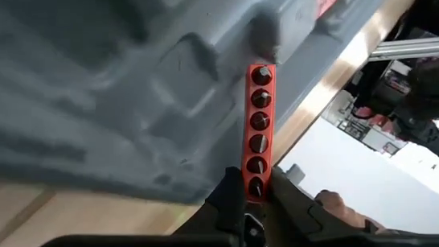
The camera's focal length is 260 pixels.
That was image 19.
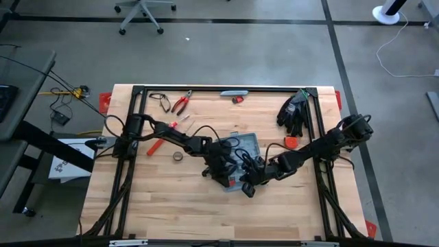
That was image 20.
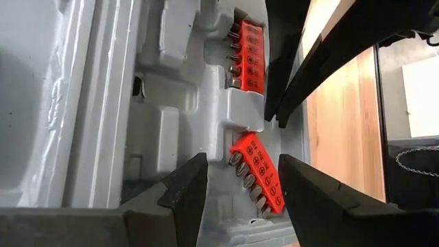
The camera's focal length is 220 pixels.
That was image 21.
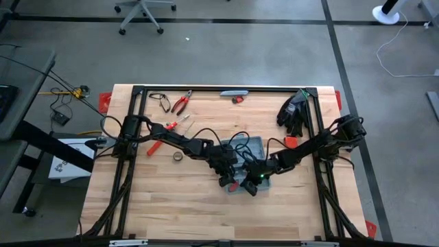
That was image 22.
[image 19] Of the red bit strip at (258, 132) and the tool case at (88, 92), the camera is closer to the tool case.
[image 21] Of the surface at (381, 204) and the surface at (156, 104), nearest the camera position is the surface at (381, 204).
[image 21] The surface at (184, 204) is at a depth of 7 cm.
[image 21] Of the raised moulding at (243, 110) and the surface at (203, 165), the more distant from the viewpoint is the raised moulding at (243, 110).
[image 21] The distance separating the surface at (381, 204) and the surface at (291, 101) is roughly 7 cm.
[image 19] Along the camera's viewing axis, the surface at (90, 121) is 7 cm out.
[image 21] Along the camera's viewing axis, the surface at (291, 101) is 12 cm out.
